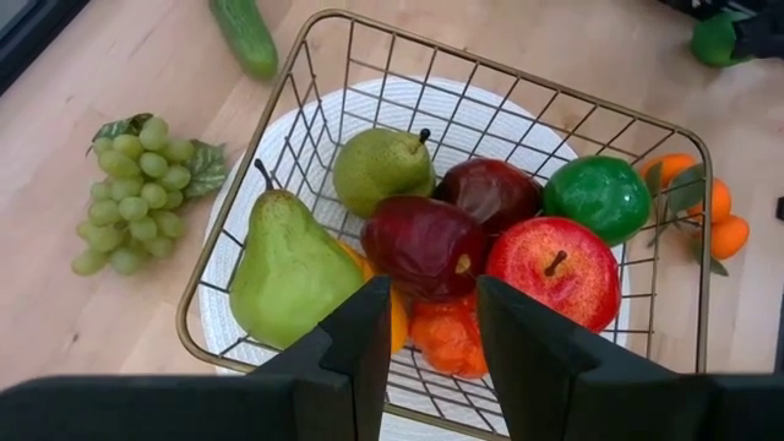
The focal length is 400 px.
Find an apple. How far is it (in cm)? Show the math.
Location: (551, 257)
Opposite edges: (503, 232), (620, 296)
Apparent size = √((620 − 503)² + (296 − 232)²) = 133 px
Physical size ≈ 7.3 cm
Depth = focal length × physical size ÷ apparent size = 400 × 7.3 ÷ 133 = 22.0 cm
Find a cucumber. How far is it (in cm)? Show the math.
Location: (246, 25)
Opposite edges: (229, 44), (264, 27)
Apparent size = √((264 − 229)² + (44 − 27)²) = 39 px
Physical size ≈ 3.5 cm
Depth = focal length × physical size ÷ apparent size = 400 × 3.5 ÷ 39 = 35.9 cm
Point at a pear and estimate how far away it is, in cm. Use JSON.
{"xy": [382, 163], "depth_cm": 27.3}
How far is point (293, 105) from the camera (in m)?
0.366
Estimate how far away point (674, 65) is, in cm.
44.5
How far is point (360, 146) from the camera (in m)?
0.294
